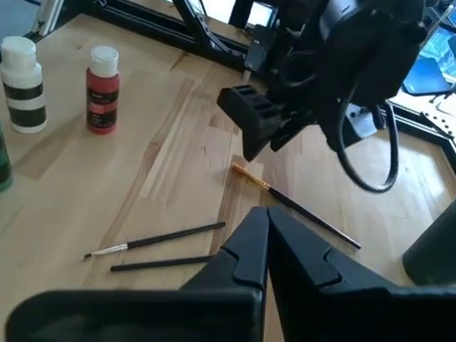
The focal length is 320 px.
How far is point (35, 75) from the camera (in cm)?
30.9
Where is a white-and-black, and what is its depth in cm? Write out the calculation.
Location: (21, 83)
Opposite edges: (13, 36), (34, 132)
Size in pixels = √((34 - 13)² + (132 - 36)²) = 98 px
True size ≈ 10.0 cm
Depth = focal length · true size / size in pixels = 320 · 10.0 / 98 = 32.7 cm
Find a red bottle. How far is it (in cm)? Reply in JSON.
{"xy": [102, 88], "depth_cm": 33.7}
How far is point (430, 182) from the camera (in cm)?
53.6
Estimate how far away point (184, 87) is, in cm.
50.1
